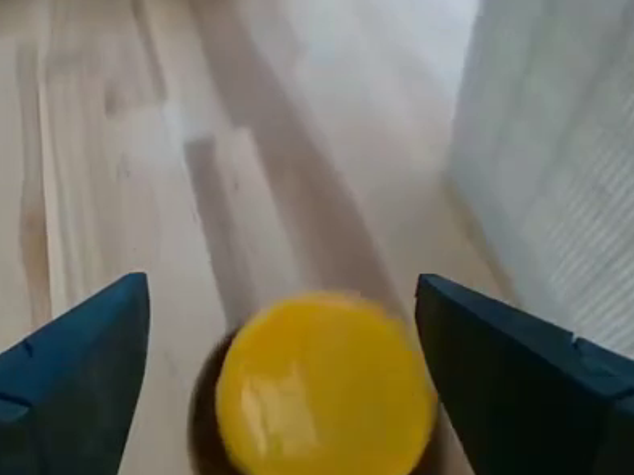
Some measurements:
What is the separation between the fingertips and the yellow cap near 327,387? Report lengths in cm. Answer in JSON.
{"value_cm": 2.3}
